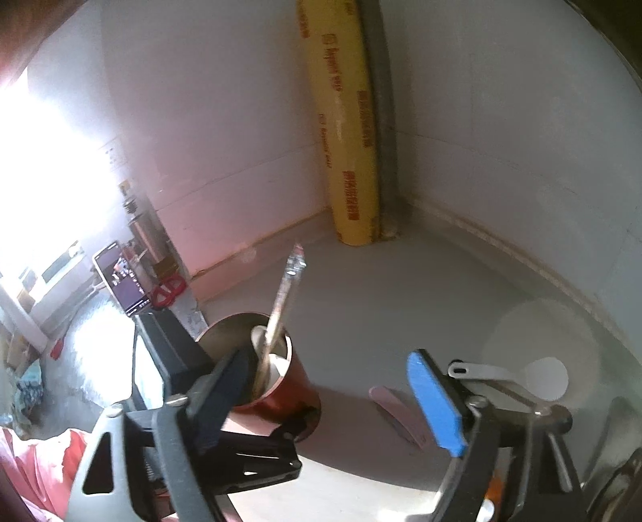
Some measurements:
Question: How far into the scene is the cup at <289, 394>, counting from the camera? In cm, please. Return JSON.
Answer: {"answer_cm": 17.6}

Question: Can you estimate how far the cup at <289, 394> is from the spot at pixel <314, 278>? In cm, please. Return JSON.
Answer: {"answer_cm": 25.9}

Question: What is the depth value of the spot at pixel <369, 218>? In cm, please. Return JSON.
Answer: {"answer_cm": 43.4}

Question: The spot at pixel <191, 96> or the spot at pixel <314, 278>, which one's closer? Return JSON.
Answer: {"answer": "spot at pixel <191, 96>"}

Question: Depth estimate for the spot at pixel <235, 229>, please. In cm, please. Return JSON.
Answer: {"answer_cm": 40.2}

